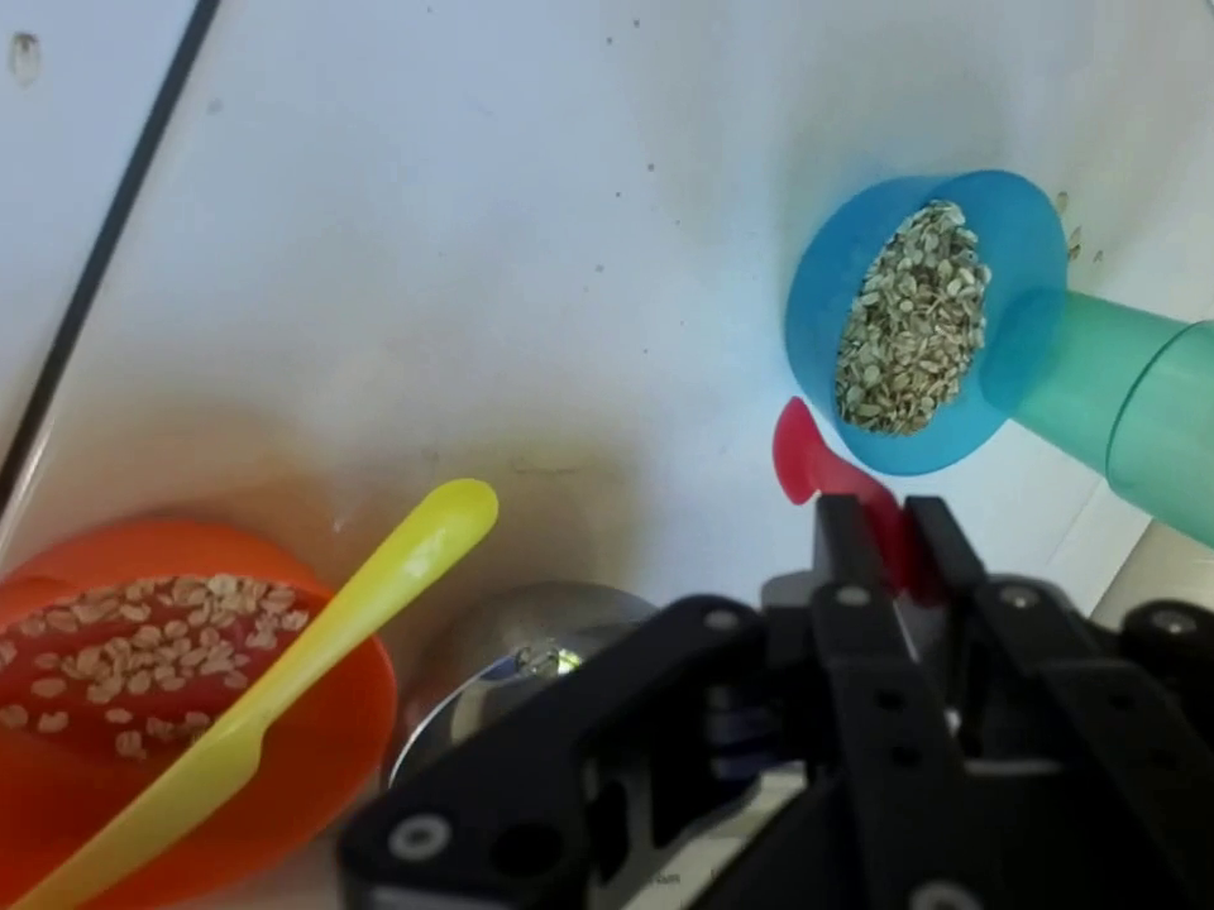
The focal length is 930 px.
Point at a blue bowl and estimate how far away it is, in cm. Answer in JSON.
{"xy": [1012, 219], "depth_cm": 37.5}
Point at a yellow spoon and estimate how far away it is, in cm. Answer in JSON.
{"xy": [450, 520], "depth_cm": 24.6}
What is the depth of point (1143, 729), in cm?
9.3
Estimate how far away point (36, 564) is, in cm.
23.9
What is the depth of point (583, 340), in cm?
31.3
